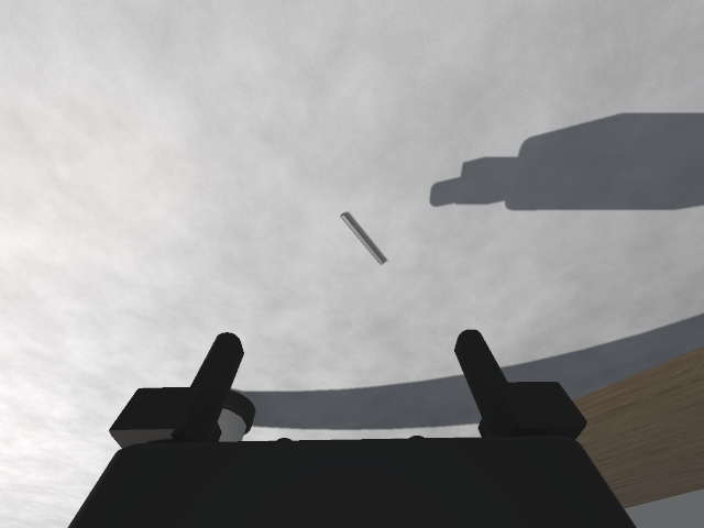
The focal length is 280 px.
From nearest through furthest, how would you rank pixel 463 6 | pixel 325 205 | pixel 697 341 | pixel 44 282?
pixel 463 6 < pixel 325 205 < pixel 44 282 < pixel 697 341

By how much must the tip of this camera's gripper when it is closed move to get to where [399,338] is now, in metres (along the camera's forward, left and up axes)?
(0.172, -0.051, -0.044)

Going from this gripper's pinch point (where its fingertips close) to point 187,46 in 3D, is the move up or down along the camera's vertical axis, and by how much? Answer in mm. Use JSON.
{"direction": "up", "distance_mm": 160}

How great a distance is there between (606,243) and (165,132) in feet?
1.142

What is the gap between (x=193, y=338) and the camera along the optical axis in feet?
0.963

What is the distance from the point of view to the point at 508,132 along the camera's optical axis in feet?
0.617

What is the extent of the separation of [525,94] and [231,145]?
0.635ft

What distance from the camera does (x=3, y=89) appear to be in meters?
0.174

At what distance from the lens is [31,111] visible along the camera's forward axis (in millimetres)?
180

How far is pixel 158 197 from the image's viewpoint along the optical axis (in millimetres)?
211

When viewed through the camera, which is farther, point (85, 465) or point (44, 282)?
point (85, 465)

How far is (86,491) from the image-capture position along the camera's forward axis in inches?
19.87

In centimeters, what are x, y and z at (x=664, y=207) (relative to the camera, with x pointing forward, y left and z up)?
(21.8, -24.3, 4.4)

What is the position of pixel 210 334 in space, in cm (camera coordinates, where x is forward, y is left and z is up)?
(29.1, 14.7, -7.4)

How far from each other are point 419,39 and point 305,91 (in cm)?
7.3

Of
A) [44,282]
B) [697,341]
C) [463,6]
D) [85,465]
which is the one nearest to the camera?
[463,6]

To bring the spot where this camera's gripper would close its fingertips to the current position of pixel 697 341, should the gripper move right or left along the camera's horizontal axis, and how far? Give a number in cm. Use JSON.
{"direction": "right", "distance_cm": 37.1}

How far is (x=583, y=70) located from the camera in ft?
0.557

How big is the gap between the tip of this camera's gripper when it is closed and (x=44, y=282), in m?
0.306

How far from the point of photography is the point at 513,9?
15.5 cm

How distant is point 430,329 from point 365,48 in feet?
0.789

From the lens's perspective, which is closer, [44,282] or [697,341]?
[44,282]

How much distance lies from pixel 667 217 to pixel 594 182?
7.6 cm

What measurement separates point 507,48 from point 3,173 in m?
0.348

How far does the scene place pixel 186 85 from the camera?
0.173m

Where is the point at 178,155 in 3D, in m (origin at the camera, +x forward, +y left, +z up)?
(0.195, 0.121, 0.075)

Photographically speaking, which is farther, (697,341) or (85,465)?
(85,465)
